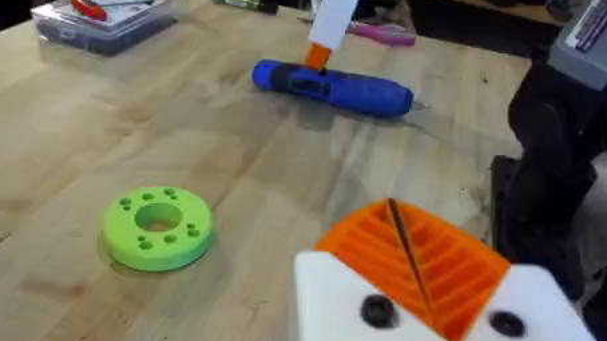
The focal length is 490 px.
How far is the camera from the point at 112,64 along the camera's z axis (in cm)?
65.2

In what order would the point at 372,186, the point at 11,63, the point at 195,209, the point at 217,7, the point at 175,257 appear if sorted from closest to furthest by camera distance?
the point at 175,257
the point at 195,209
the point at 372,186
the point at 11,63
the point at 217,7

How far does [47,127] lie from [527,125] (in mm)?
462

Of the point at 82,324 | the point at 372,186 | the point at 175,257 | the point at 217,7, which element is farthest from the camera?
the point at 217,7

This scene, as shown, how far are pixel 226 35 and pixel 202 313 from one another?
56.2 cm

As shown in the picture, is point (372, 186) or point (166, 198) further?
point (372, 186)

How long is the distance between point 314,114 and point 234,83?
12.2 centimetres

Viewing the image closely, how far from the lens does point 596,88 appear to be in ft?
1.19

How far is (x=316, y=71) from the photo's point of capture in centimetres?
61.8

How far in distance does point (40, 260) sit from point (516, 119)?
0.39 m

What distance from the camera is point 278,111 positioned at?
23.89 inches

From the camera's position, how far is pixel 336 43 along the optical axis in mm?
536

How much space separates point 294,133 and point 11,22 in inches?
94.39

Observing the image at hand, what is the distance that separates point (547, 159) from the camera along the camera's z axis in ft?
1.31

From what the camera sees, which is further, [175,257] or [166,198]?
[166,198]

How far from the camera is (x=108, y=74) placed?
0.62 metres

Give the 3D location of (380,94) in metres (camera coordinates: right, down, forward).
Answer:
(0.092, -0.091, 0.602)

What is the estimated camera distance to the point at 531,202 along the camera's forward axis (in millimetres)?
424

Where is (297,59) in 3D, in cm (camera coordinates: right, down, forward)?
(-1.0, -16.8, 75.3)

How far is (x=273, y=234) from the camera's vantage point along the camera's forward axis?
419 mm

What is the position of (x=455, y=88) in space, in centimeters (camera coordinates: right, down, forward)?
(22.3, -11.9, 74.3)

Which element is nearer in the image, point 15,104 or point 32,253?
point 32,253

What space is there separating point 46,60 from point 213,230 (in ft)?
1.30
